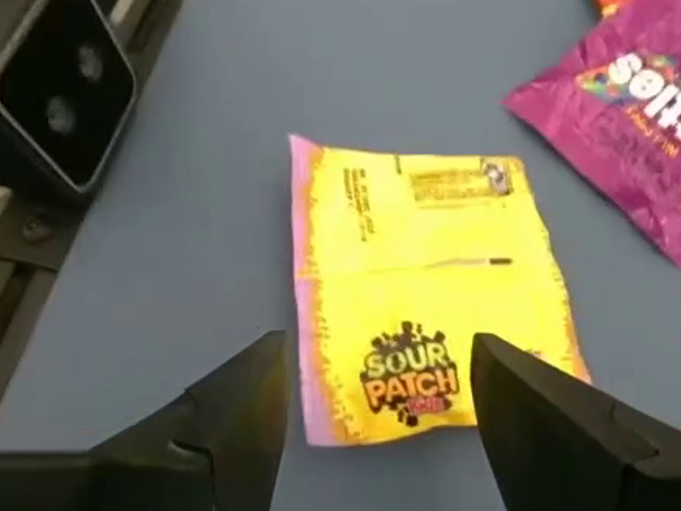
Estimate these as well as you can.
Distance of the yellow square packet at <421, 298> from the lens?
13.0 cm
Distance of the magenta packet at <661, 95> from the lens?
16.0 cm
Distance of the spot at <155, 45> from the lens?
17.2 cm
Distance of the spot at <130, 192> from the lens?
15.0 cm
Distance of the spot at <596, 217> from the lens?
15.4 cm
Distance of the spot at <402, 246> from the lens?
13.7 cm
